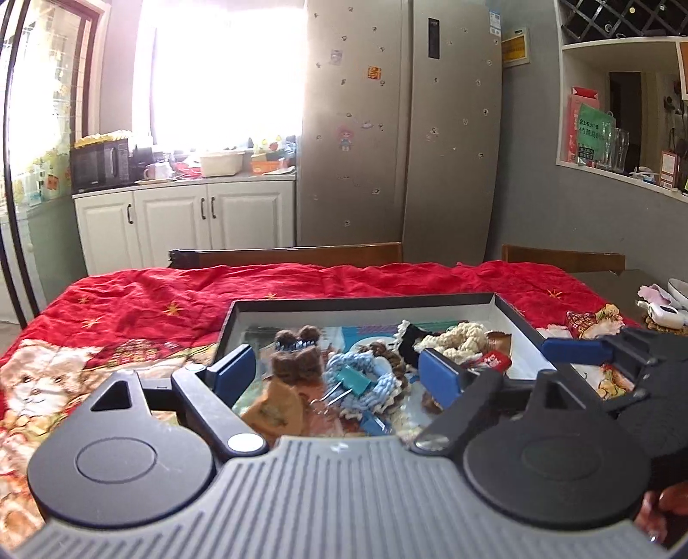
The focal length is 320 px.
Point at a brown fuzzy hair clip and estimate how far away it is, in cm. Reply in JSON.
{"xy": [297, 360], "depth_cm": 26.0}
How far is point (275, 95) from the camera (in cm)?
176.4
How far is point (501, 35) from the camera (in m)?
1.141
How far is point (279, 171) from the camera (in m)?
1.623
